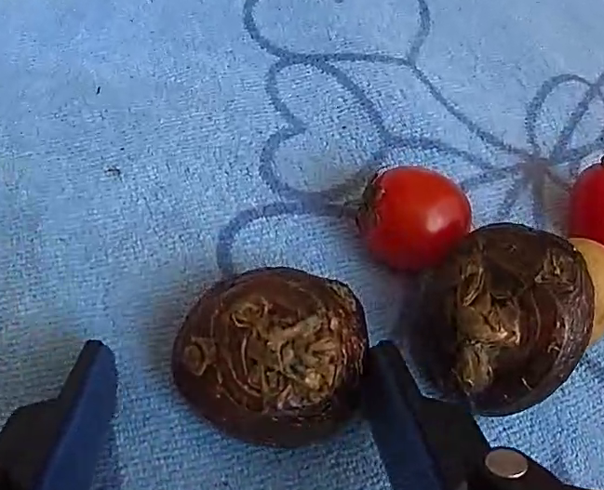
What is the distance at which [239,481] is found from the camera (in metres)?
0.114

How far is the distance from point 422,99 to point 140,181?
92mm

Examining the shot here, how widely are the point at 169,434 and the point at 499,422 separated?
7.6 cm

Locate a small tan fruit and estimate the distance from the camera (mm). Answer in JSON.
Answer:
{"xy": [603, 286], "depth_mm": 123}

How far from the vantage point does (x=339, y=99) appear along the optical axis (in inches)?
6.82

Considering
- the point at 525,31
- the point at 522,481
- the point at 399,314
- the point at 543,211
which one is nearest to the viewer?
the point at 522,481

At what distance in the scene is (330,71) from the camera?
0.180m

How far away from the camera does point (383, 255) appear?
0.139m

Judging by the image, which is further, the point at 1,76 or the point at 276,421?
the point at 1,76

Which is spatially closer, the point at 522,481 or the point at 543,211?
the point at 522,481

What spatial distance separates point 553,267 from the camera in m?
0.111

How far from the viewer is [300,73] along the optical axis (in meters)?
0.177

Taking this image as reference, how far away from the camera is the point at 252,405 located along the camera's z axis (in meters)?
0.107

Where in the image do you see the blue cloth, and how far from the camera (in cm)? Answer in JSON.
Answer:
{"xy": [10, 49], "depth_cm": 17.1}

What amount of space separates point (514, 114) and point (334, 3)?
0.077 metres

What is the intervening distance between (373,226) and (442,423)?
0.191ft

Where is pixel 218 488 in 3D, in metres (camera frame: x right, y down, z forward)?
(-0.017, 0.052, 0.112)

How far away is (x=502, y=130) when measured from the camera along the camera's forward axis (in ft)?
0.582

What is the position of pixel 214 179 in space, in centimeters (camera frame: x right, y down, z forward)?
(-2.4, -1.8, 15.3)
